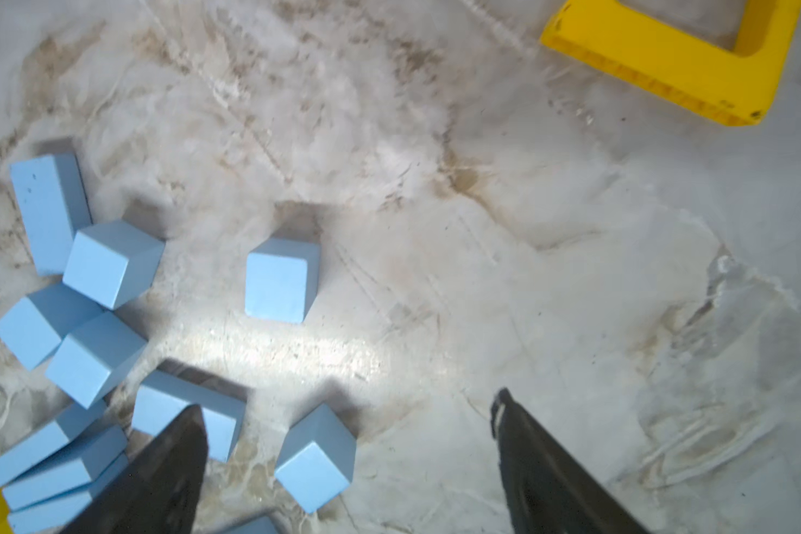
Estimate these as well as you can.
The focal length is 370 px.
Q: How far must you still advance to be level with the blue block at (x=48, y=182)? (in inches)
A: 4.7
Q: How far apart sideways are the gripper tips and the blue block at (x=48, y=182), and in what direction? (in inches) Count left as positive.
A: 6.6
